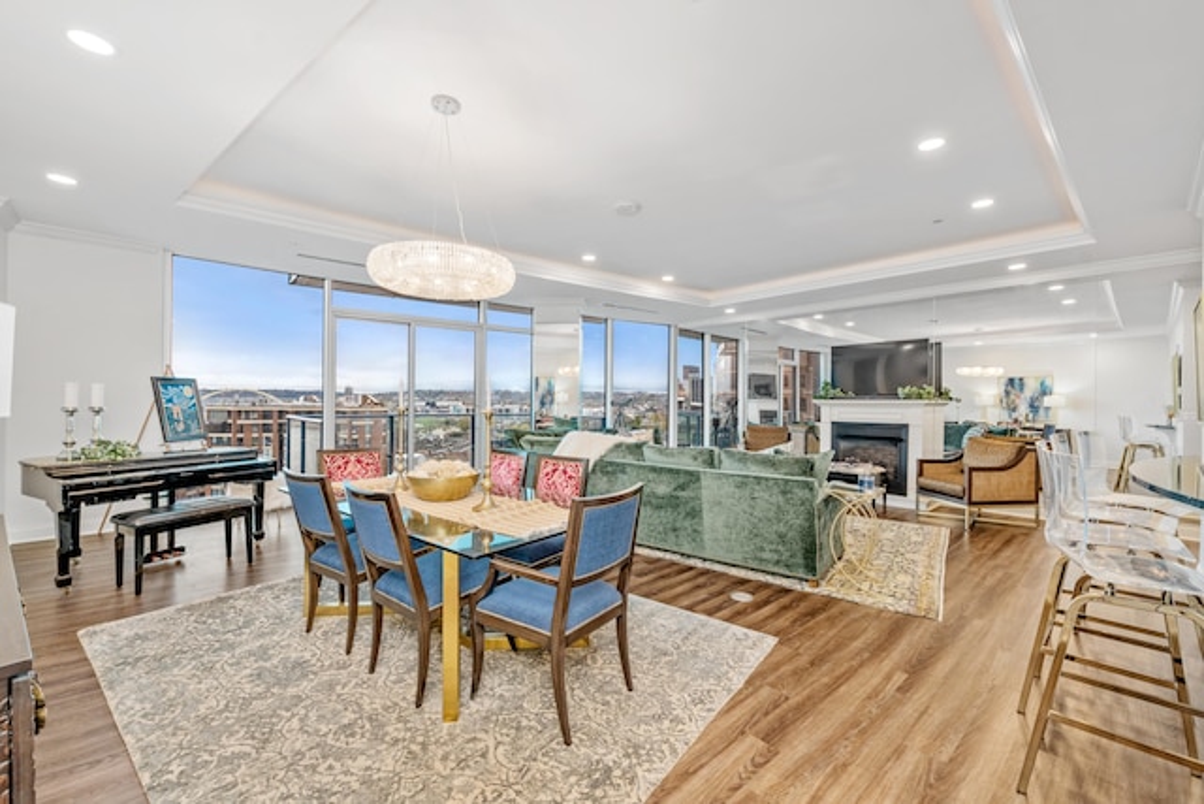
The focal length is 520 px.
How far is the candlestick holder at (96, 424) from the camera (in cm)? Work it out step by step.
Edge pixels: (96, 405), (96, 444)
Real span ≈ 30.9 cm
Span in pixels = 444 - 405 = 39 px
Distance from the camera = focal length · real span / span in pixels = 520 · 30.9 / 39 = 412.0 cm
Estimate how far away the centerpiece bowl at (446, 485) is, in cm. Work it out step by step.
Edge pixels: (408, 482), (478, 479)
Real span ≈ 37.6 cm
Span in pixels = √((478 - 408)² + (482 - 479)²) = 70 px
Distance from the camera = focal length · real span / span in pixels = 520 · 37.6 / 70 = 279.3 cm
